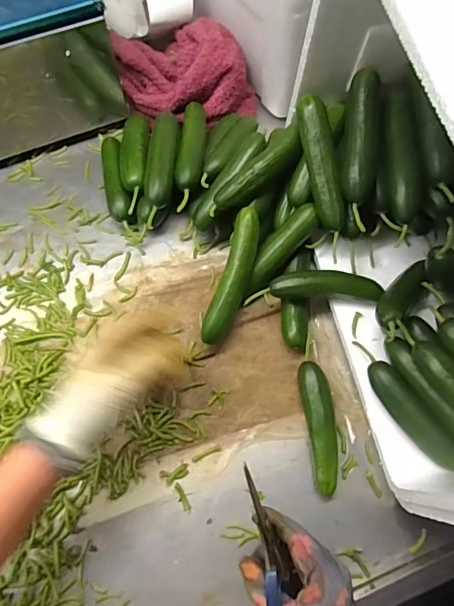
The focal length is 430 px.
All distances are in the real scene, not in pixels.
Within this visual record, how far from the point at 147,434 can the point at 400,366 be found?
263 mm

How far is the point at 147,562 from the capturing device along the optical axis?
406mm

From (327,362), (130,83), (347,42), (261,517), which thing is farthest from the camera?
(130,83)

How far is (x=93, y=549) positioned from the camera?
408mm

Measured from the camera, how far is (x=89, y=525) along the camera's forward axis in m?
0.415

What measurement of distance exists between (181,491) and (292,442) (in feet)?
0.403

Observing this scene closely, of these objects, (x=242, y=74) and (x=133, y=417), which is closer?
(x=133, y=417)

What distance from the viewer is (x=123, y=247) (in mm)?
517

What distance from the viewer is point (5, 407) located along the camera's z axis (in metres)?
0.435

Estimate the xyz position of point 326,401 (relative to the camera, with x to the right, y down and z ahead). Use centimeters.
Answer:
(10.0, 9.9, 43.1)

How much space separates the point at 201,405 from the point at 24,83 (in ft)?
1.628

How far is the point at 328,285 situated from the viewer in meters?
0.445

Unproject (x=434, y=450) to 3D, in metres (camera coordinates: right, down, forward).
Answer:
(0.198, 0.140, 0.408)

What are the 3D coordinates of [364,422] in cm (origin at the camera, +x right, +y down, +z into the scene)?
(14.5, 12.6, 45.3)

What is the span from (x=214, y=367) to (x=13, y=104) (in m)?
0.450

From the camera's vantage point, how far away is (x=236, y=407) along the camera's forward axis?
456mm

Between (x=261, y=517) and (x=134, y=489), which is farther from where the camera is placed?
(x=134, y=489)

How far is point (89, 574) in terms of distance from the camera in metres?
0.401

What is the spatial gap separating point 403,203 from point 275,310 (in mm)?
175

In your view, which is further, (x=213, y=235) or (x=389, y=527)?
(x=213, y=235)

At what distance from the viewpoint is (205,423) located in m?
0.449

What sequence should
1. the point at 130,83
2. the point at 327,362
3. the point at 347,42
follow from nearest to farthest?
1. the point at 347,42
2. the point at 327,362
3. the point at 130,83

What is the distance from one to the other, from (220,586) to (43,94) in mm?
623
